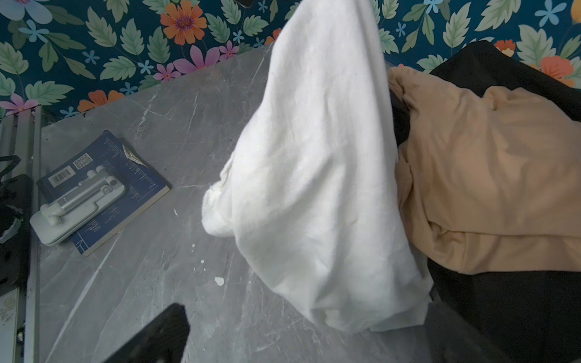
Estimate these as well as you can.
Query: which one closer to camera, point column 525, row 78 or point column 442, row 111?
Result: point column 442, row 111
Query: What's the camera depth reading for point column 311, row 191, in cm?
Result: 14.0 cm
Query: How far is point column 201, row 333 to point column 442, row 111, in cm?
Result: 35.2 cm
Query: Which one is deeper in the image, point column 201, row 333 or point column 296, row 44?
Result: point column 201, row 333
Query: Which is the closer of the two, point column 289, row 96 or point column 548, row 294?
Result: point column 289, row 96
